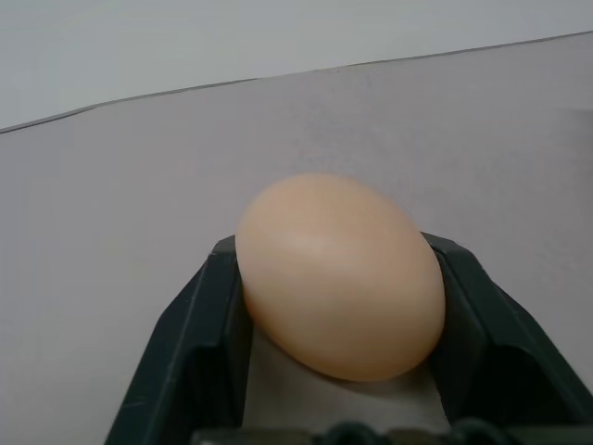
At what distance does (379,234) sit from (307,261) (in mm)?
15

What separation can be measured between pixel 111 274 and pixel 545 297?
0.11 m

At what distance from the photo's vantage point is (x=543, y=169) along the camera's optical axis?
0.405 feet

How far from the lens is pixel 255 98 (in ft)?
0.53

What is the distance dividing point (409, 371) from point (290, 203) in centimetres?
4.3

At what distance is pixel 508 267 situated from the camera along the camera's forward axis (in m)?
0.10

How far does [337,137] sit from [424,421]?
0.10m

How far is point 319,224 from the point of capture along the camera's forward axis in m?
0.07

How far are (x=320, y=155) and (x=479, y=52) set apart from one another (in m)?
0.11

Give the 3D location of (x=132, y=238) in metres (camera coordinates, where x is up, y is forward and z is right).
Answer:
(-0.004, 0.109, -0.049)

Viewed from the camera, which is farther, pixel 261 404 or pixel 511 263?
pixel 511 263

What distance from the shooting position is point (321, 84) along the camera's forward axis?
0.549 feet

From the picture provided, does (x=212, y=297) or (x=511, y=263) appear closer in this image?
(x=212, y=297)

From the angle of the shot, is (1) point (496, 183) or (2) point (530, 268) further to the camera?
(1) point (496, 183)

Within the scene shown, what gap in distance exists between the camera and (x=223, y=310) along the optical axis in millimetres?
64

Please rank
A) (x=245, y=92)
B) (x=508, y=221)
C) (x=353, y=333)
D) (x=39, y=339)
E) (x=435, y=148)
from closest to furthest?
(x=353, y=333) → (x=39, y=339) → (x=508, y=221) → (x=435, y=148) → (x=245, y=92)

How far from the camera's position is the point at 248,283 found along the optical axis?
72 mm

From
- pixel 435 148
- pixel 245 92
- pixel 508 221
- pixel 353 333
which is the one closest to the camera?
pixel 353 333

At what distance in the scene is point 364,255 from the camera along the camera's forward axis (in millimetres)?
66

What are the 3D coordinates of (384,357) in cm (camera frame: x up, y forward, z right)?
(-2.5, 6.8, 1.6)

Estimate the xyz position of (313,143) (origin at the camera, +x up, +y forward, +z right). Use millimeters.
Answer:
(31, 139, 6)

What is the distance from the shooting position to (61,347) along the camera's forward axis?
0.285 feet
